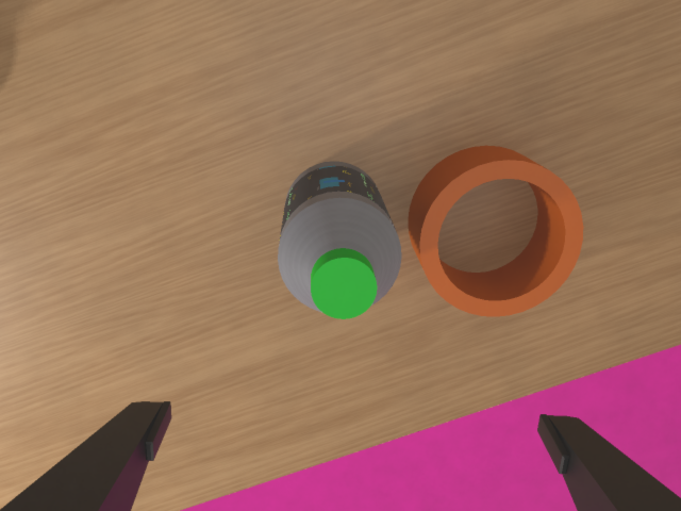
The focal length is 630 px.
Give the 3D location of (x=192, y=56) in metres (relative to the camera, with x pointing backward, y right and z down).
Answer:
(-0.373, -0.088, -0.118)

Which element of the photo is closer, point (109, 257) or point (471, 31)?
point (471, 31)

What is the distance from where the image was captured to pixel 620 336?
45.0 centimetres

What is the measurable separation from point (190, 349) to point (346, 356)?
0.358 feet

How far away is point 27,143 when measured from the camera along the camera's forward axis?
386 mm

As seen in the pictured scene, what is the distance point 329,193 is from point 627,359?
276 millimetres

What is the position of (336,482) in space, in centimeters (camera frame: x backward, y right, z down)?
(-144.2, -0.9, 52.2)

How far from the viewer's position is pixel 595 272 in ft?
1.417

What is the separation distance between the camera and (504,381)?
45.8 centimetres

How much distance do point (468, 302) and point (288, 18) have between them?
0.658ft

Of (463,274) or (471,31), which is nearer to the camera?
(471,31)

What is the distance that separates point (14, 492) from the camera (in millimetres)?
471

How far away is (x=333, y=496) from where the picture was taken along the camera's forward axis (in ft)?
4.772

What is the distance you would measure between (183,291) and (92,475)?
0.295 m

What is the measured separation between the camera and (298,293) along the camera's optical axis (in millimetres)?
319

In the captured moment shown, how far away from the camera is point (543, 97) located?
0.391 meters

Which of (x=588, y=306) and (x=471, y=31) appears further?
(x=588, y=306)
